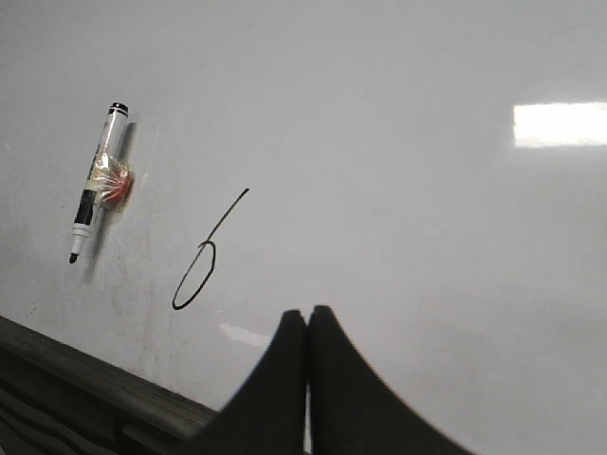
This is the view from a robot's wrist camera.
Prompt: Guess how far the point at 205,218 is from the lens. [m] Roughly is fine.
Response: ~0.33 metres

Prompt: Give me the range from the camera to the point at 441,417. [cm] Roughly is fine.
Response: ~21 centimetres

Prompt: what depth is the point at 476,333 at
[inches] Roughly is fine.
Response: ~9 inches

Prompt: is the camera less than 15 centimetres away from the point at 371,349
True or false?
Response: false

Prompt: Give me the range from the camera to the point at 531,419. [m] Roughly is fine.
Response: ~0.19 metres

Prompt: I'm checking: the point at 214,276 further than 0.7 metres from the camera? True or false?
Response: false

